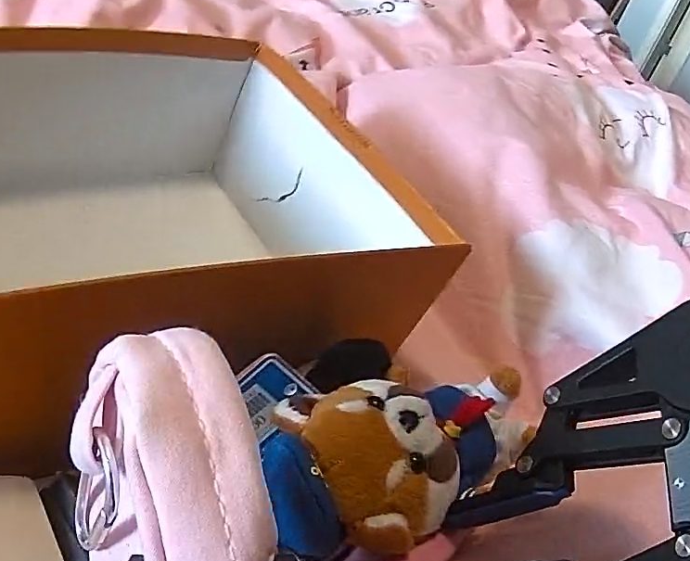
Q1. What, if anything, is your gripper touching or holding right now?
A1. My gripper is at the body of a small brown and white plush animal in a blue outfit, and appears to be touching it.

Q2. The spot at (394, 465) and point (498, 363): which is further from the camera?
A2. Point (498, 363)

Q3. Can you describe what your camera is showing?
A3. An open orange box with a white interior sits on pink bedding, with a soft pink item with a clip and a brown and white plush animal in front of it, and a black gripper reaching in from the right.

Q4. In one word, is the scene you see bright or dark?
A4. Bright

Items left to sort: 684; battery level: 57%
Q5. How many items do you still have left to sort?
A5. I have 684 items left to sort.

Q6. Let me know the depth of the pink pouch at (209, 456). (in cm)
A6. 13.8cm

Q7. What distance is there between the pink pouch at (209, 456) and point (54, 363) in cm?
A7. 11.5cm

